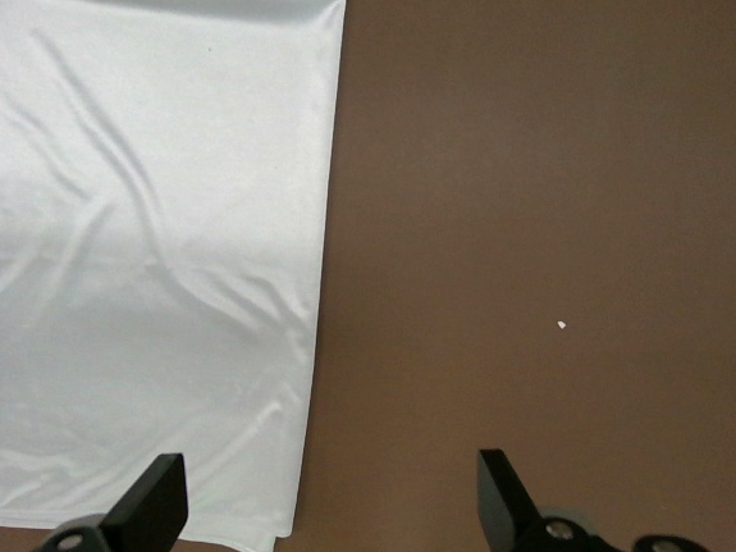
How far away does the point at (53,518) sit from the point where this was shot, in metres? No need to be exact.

I'd say 0.65 m.

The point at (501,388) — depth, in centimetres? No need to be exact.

Maybe 62 cm.

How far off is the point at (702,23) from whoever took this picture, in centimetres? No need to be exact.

The point at (702,23) sits about 55 cm away.

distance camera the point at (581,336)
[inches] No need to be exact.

Looks like 24 in.

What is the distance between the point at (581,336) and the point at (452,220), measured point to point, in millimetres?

approx 218 mm

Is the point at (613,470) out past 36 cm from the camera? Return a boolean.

true

